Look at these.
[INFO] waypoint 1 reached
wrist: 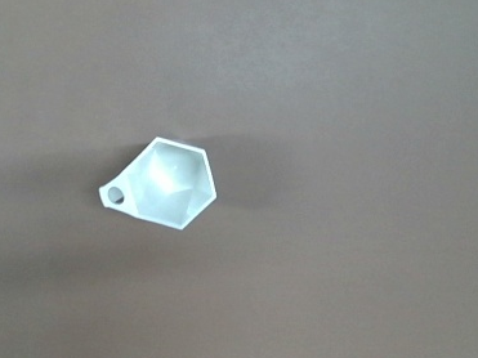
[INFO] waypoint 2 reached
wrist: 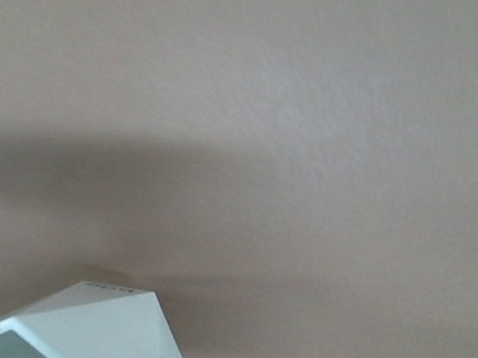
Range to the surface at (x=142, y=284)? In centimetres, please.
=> 23.8 centimetres
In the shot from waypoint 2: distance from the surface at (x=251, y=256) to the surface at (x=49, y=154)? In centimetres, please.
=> 10.8 centimetres
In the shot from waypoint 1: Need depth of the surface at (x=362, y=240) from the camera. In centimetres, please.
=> 56.9 centimetres
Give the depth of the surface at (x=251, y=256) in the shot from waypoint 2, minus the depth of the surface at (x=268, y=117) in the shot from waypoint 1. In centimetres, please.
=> -29.8 centimetres
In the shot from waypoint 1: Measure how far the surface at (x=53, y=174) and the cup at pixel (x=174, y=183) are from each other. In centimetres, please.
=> 13.4 centimetres
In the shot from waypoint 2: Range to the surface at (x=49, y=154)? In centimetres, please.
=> 23.0 centimetres
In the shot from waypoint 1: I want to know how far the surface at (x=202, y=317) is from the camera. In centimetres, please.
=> 57.0 centimetres
